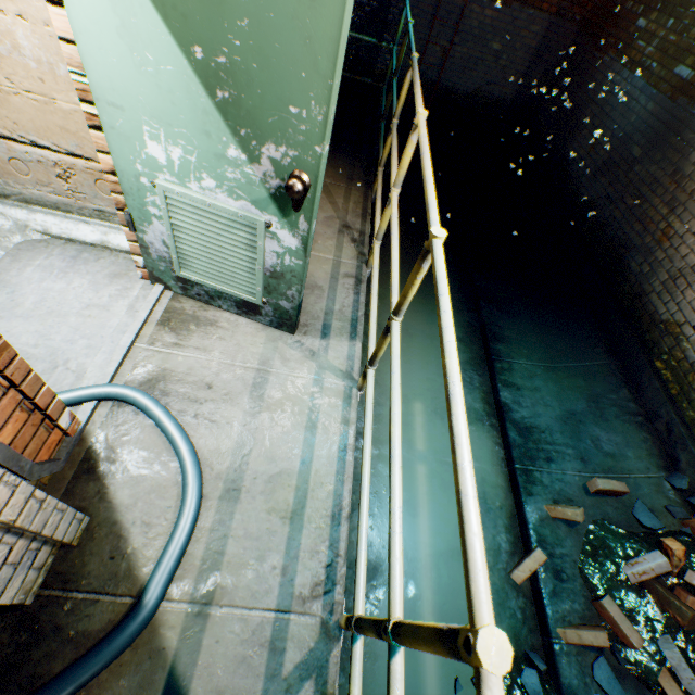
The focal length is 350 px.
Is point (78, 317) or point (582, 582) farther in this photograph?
point (582, 582)

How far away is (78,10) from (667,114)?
5680 mm

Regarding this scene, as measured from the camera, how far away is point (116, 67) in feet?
4.71

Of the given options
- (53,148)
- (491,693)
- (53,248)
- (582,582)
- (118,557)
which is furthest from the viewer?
(582,582)

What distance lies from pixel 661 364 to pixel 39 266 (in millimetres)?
5493

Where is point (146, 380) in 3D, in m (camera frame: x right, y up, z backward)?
(-1.19, -0.20, -2.05)

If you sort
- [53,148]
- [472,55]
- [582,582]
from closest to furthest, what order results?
1. [53,148]
2. [582,582]
3. [472,55]

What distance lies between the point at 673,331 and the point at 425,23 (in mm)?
6578

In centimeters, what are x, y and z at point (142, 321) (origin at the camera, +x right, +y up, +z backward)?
(-131, 16, -223)

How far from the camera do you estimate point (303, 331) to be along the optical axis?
2.52 meters

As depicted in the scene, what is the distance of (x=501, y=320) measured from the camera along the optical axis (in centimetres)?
440

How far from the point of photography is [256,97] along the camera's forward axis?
1379 mm

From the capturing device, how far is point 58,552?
152 cm

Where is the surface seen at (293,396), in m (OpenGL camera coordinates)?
(-0.34, -0.31, -2.20)

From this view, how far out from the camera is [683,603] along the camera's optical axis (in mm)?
2520

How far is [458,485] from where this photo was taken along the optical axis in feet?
2.64

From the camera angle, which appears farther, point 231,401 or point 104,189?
point 104,189

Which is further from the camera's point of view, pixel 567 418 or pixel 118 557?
pixel 567 418

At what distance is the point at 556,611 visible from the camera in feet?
8.54

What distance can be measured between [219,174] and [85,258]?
4.89 feet

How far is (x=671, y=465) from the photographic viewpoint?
320 centimetres

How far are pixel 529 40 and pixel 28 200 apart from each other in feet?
26.7

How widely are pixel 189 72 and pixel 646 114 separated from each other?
5585 millimetres
